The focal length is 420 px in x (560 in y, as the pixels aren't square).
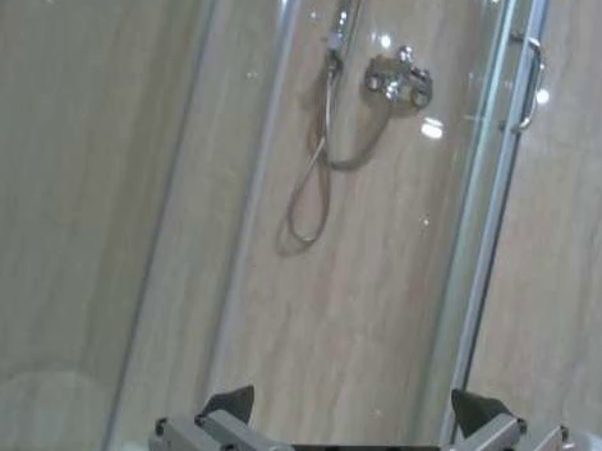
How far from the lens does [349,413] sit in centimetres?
118.3

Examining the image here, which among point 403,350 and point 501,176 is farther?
point 403,350

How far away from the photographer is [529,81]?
84.4 cm

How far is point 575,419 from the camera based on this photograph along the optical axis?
107.6 centimetres

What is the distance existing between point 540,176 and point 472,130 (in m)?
0.221

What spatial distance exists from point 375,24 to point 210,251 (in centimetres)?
72.4

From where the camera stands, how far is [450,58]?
1.272m

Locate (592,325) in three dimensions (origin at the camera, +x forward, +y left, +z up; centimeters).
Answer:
(113.0, -83.5, -21.3)

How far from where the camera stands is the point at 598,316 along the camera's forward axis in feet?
3.706

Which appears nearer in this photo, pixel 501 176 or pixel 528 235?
pixel 501 176

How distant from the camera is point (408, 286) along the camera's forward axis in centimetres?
120.5

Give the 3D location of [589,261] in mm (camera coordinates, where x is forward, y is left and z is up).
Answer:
(1149, -834, -76)

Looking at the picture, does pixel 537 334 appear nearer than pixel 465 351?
No

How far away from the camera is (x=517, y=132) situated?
83.1cm

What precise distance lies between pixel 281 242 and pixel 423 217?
424 millimetres

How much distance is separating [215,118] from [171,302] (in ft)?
1.430

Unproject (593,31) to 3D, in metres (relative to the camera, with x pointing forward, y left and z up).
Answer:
(1.203, -0.863, 0.430)

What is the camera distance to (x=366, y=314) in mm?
1209

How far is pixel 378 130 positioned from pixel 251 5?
0.495 metres

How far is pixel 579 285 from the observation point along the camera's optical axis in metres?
1.145

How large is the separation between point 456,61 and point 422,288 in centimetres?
52.7
